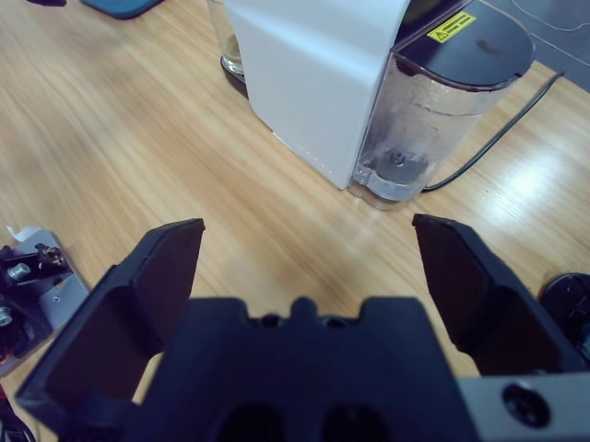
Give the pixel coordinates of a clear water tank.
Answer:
(434, 121)

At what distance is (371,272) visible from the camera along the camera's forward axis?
289mm

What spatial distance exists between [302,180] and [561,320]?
30.6 cm

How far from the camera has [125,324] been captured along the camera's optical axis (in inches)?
2.96

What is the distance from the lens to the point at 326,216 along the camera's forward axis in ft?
1.028

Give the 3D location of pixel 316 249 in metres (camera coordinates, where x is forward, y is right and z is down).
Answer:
(0.297, 0.015, 0.016)

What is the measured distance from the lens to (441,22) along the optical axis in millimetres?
188

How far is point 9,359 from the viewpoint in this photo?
0.778 ft

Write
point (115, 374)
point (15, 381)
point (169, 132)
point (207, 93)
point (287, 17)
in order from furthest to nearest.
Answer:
point (207, 93) > point (169, 132) > point (15, 381) > point (287, 17) > point (115, 374)

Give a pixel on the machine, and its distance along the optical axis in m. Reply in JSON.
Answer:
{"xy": [313, 73], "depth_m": 0.230}

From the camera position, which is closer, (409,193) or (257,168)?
(409,193)

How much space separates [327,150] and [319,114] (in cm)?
4.1

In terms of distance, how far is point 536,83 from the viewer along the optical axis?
415 millimetres

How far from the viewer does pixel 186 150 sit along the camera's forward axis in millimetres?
345

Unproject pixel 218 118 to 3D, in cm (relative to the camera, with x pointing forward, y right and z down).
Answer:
(36.8, -11.4, -15.6)

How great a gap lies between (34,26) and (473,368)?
82.1cm

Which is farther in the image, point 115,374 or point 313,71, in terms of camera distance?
point 313,71

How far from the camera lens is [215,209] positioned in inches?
12.31

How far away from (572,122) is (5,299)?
27.69 inches
